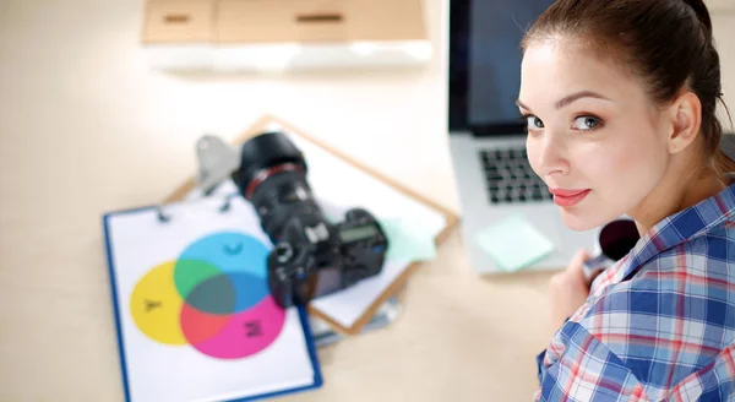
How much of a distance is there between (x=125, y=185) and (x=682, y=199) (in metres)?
0.70

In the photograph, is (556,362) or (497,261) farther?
(497,261)

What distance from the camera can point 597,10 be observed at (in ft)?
2.02

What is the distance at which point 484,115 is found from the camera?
1.08 metres

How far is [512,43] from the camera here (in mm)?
1026

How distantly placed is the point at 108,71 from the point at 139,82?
0.05 m

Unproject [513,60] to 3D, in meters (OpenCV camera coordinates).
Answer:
(0.19, -0.18, 1.04)

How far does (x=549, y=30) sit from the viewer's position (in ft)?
2.08

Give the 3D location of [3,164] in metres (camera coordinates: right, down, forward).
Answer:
(-0.49, -0.05, 1.08)

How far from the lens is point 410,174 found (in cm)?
110

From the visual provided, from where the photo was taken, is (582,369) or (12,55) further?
(12,55)

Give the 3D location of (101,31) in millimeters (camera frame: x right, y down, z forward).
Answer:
(-423, -269, 1288)

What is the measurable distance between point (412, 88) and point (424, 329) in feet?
1.43

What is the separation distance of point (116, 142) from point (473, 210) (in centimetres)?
50

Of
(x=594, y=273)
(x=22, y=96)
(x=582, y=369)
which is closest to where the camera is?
(x=582, y=369)

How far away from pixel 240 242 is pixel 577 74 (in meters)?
0.51

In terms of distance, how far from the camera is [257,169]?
3.13 ft

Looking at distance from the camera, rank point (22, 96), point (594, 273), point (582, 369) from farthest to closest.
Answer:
1. point (22, 96)
2. point (594, 273)
3. point (582, 369)

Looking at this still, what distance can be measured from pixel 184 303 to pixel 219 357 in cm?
9

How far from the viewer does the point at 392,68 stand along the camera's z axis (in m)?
1.24

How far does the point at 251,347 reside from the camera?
887mm

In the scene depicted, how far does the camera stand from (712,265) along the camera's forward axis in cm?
64

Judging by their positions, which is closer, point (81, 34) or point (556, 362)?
point (556, 362)
